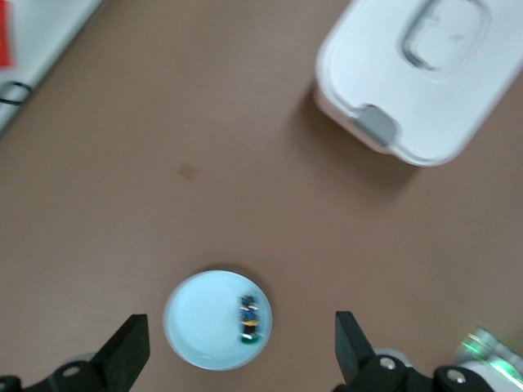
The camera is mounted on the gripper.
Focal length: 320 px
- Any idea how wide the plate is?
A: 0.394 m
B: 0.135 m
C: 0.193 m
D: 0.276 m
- C: 0.193 m
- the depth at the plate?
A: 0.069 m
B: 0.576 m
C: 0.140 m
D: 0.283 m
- B: 0.576 m
